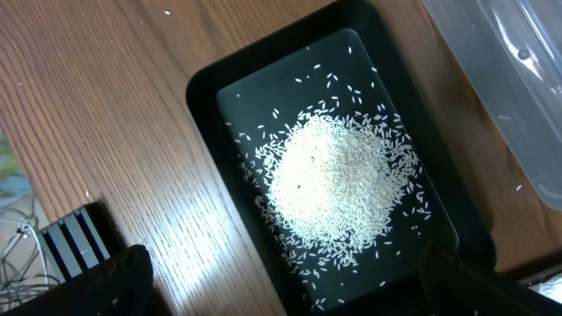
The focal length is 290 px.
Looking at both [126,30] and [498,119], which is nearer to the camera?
[498,119]

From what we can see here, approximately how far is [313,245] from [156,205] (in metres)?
0.167

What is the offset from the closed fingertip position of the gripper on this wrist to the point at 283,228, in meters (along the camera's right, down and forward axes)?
(0.001, 0.036, 0.191)

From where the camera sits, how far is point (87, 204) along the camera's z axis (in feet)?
0.951

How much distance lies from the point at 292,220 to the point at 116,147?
0.657ft

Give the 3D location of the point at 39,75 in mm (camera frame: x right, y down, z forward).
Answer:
(-264, -91, 305)

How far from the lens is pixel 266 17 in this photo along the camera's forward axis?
0.290 m

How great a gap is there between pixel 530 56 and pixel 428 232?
19.6cm

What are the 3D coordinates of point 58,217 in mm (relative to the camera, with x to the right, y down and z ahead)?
(-241, 63, 302)

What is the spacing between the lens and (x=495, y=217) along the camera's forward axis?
27.7 centimetres

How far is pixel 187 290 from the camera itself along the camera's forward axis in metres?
0.294

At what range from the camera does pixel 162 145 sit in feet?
0.970

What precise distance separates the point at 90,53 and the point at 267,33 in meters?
0.190

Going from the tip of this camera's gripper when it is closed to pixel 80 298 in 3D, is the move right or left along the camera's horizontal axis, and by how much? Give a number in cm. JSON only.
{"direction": "left", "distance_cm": 4.8}

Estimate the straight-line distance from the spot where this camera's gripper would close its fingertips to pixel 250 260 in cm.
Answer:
21.0

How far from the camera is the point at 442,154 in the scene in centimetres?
25.9

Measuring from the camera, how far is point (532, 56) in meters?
0.272

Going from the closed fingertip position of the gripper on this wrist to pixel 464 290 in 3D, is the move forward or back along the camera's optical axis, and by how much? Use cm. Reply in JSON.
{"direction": "back", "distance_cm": 2.7}

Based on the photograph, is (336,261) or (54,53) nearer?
(336,261)

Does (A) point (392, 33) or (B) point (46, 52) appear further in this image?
(B) point (46, 52)

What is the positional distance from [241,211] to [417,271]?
0.183 m

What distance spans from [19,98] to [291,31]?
302 millimetres

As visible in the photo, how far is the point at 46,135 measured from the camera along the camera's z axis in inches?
11.96

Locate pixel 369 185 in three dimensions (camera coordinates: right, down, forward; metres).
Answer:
(0.085, 0.026, 0.281)

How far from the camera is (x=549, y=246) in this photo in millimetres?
275
